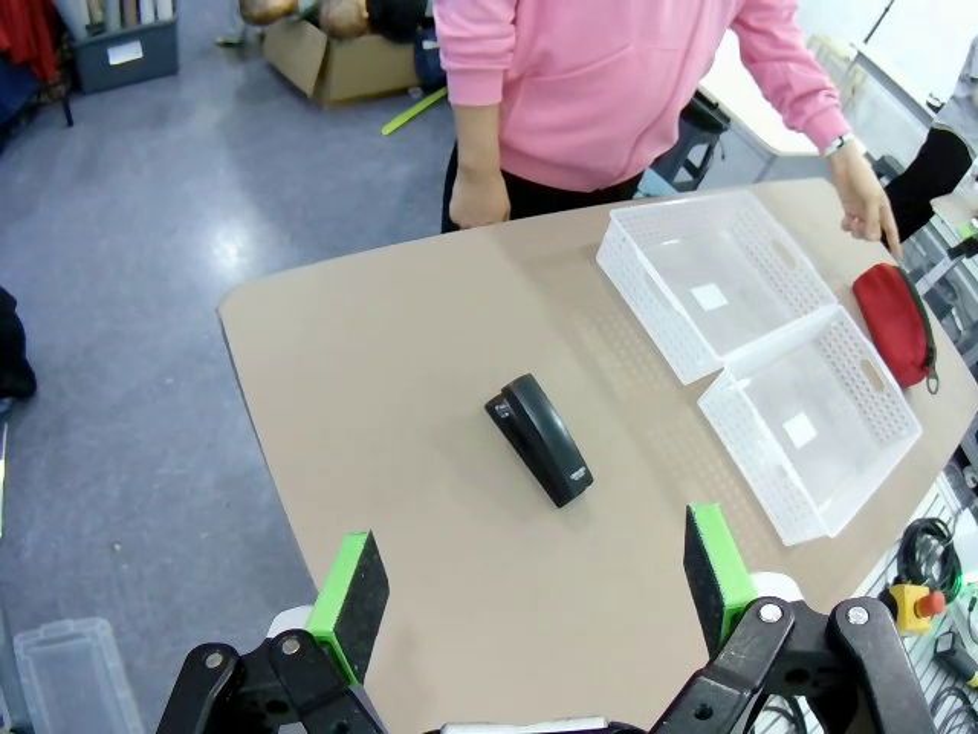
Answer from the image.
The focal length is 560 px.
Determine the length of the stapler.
About 11.2 centimeters.
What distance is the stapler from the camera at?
About 46.6 centimeters.
